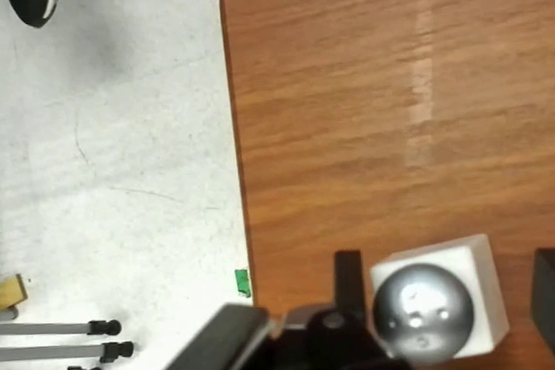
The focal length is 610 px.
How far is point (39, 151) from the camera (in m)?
1.146
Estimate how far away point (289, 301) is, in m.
0.241
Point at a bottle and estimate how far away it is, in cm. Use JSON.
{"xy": [435, 306], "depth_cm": 15.8}
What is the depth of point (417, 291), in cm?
15.9
